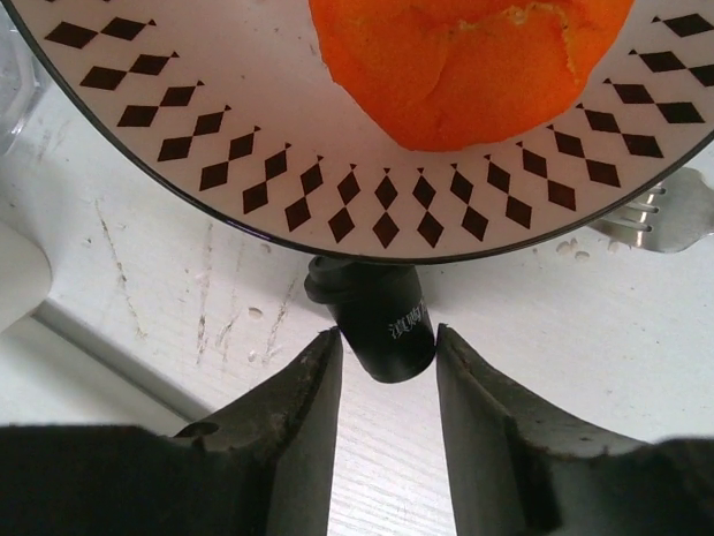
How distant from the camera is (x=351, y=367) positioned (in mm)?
158

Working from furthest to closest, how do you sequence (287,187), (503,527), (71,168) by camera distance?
(71,168) → (287,187) → (503,527)

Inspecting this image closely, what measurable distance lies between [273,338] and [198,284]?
0.031 metres

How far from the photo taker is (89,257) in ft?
0.492

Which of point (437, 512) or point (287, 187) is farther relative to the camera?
point (437, 512)

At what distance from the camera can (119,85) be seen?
10.9 centimetres

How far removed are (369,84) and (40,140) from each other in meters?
0.114

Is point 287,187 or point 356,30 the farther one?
point 287,187

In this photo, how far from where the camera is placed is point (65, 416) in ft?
0.482

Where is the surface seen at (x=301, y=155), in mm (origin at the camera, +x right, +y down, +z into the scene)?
(-16, -32, 126)

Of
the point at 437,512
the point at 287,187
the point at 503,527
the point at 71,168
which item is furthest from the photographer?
the point at 437,512

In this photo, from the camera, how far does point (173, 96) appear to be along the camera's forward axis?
0.381 feet

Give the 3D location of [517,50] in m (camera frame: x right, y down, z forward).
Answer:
(0.029, -0.040, 0.082)

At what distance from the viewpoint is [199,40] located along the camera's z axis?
122 millimetres

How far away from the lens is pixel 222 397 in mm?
161

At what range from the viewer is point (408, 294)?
0.128 meters

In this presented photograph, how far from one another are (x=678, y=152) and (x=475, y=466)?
8.8cm

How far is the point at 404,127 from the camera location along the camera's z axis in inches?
3.79

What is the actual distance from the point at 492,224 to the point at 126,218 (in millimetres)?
114

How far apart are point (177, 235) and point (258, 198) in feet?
0.158

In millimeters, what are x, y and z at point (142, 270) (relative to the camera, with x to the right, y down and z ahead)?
(-72, 1, 151)

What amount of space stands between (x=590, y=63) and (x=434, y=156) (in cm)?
5.1
